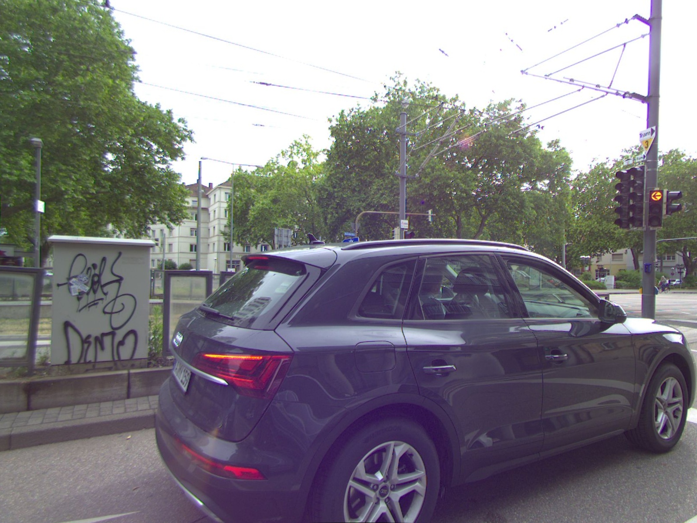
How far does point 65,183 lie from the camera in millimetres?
24973

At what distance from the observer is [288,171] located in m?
53.9

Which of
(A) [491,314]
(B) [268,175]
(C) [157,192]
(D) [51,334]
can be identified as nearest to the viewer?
(A) [491,314]

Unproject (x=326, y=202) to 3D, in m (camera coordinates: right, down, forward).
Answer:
(-2.29, -5.92, 44.92)

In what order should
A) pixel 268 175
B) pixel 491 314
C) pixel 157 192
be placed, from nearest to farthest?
pixel 491 314
pixel 157 192
pixel 268 175

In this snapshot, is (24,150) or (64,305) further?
(24,150)

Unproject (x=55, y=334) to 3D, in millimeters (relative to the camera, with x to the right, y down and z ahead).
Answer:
(-2677, 647, 4022)

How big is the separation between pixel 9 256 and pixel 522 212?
58.8 metres

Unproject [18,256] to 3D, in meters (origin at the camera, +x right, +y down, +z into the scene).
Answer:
(-41.56, -0.61, 55.65)

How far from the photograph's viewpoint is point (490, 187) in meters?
36.5

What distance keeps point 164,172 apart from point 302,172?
21942 mm

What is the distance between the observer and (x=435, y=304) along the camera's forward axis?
11.7 ft

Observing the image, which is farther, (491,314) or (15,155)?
(15,155)

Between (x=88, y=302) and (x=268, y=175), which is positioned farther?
(x=268, y=175)

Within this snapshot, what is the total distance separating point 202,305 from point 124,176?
1362 inches

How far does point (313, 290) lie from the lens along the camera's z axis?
7.02 feet

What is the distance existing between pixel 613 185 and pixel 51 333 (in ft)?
36.6

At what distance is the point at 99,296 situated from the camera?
419 cm

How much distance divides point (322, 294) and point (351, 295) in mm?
152

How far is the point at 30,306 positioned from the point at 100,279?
1.91 feet

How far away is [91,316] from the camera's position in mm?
4144

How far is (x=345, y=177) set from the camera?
46.4 meters

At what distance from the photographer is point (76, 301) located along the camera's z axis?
13.5ft
